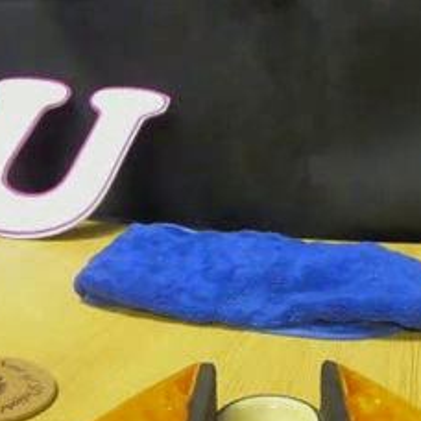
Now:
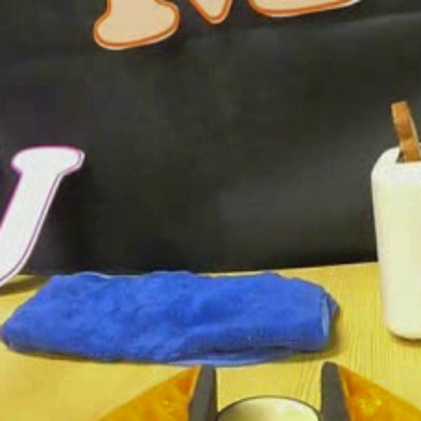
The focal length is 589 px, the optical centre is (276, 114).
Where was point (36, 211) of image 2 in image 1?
[112, 154]
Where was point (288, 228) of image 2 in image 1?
[381, 199]
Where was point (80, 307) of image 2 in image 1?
[165, 261]
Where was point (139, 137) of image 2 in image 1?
[234, 88]
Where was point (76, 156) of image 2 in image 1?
[161, 100]
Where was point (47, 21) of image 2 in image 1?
out of view
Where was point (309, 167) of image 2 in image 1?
[410, 138]
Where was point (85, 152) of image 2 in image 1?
[172, 98]
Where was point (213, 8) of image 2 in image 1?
out of view
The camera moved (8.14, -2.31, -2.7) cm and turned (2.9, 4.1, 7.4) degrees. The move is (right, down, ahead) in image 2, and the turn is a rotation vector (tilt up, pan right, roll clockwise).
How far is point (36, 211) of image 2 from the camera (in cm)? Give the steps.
Match in image 1: (112, 154)
Lens distortion: too large to triangulate
Depth by eye ≈ 81.4 cm
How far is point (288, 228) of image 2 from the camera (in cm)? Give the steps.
Match in image 1: (381, 199)
Lens distortion: too large to triangulate
Depth by eye ≈ 79.5 cm
